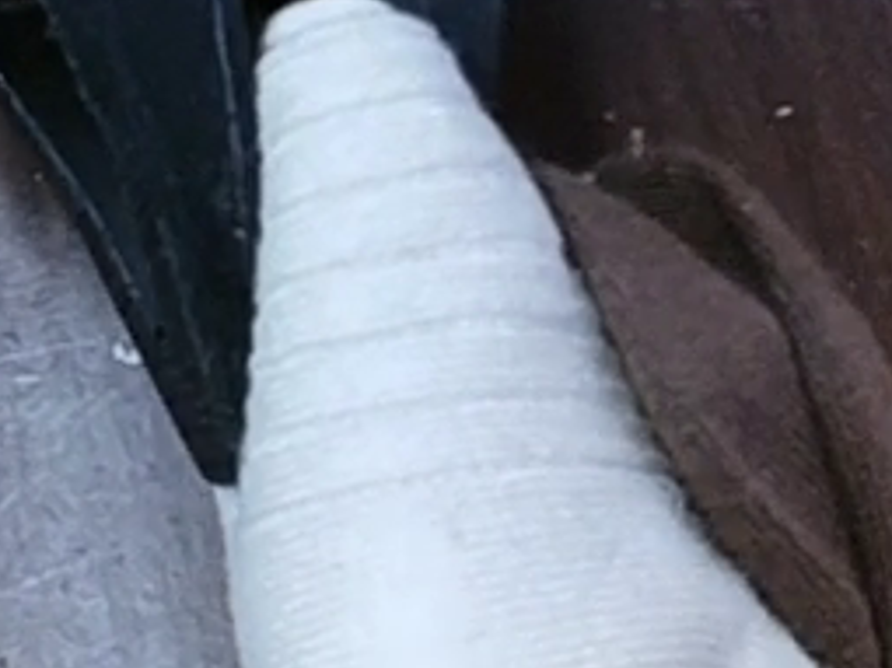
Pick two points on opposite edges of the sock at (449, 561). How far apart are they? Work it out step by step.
Real size ≈ 3.4 cm
Endpoints: (244, 664), (657, 458)
Apparent size = sqrt((657 - 244)^2 + (664 - 458)^2) = 462 px
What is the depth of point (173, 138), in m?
0.097
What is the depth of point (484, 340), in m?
0.087
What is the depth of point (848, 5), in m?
0.156
